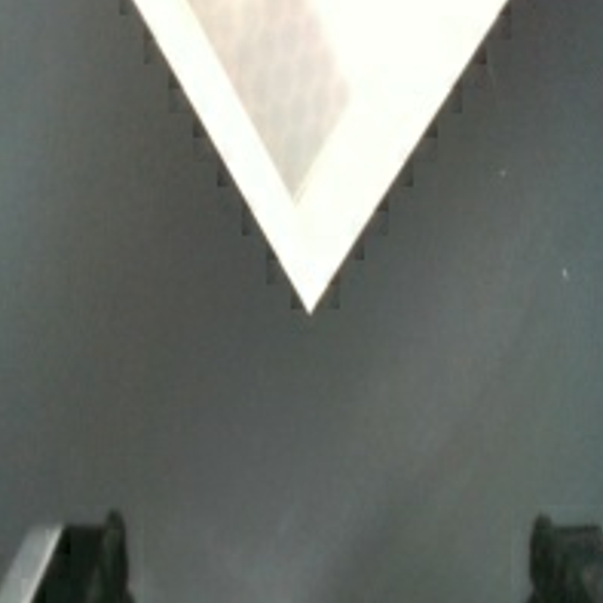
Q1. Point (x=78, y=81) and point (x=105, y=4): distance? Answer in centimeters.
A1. about 1.4 centimeters

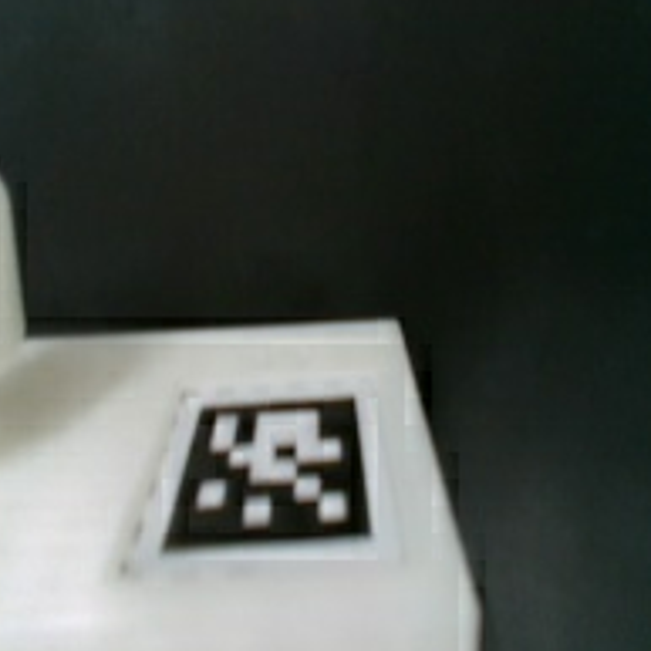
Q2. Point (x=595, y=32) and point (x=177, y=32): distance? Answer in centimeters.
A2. about 6.8 centimeters

